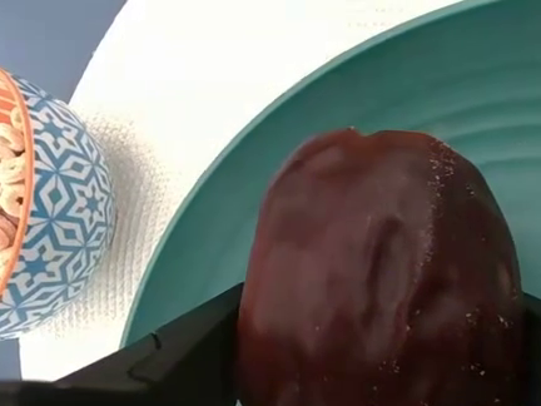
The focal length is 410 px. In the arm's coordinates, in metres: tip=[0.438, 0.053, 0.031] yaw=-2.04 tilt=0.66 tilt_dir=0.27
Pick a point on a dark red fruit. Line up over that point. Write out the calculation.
Dark red fruit: at (382, 311)
Going straight down, the gripper lands at: (369, 298)
Offset right in the picture ≈ 0.017 m
Offset up in the picture ≈ 0.000 m
Picture right, in the arm's axes = (cos(yaw), sin(yaw)) = (cos(-2.04), sin(-2.04)) = (-0.452, -0.892)
Picture up, in the arm's axes = (-sin(yaw), cos(yaw)) = (0.892, -0.452)
Move = offset right × picture right + offset up × picture up = 0.017 × (-0.452, -0.892) + 0.000 × (0.892, -0.452) = (-0.008, -0.015) m
Target = tip + move = (0.438, 0.053) + (-0.008, -0.015) = (0.430, 0.038) m
Distance to move = √((-0.008)² + (-0.015)²) = 0.017 m
Lined up to begin with (within 0.02 m)? 0.017 < 0.02, so yes
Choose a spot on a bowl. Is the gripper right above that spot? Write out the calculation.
Bowl: at (18, 232)
Going straight down, the gripper lands at: (369, 298)
Offset right in the picture ≈ -0.115 m
Offset up in the picture ≈ 0.019 m
Picture right, in the arm's axes = (cos(yaw), sin(yaw)) = (cos(-2.04), sin(-2.04)) = (-0.452, -0.892)
Picture up, in the arm's axes = (-sin(yaw), cos(yaw)) = (0.892, -0.452)
Move = offset right × picture right + offset up × picture up = -0.115 × (-0.452, -0.892) + 0.019 × (0.892, -0.452) = (0.069, 0.094) m
Target = tip + move = (0.438, 0.053) + (0.069, 0.094) = (0.507, 0.147) m
Distance to move = √(0.069² + 0.094²) = 0.117 m
Lined up (within 0.02 m)? 0.117 ≥ 0.02, so no
